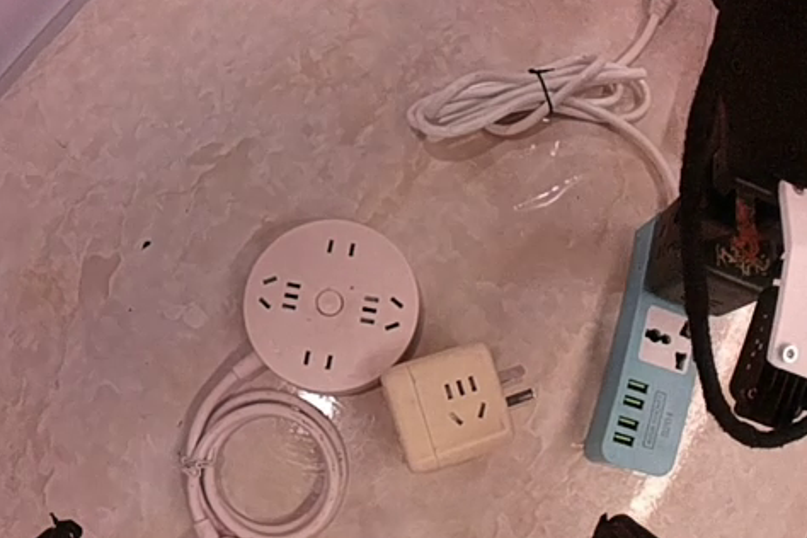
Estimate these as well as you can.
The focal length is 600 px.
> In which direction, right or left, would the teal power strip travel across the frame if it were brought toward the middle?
left
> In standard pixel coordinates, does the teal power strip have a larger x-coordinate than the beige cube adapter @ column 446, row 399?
yes
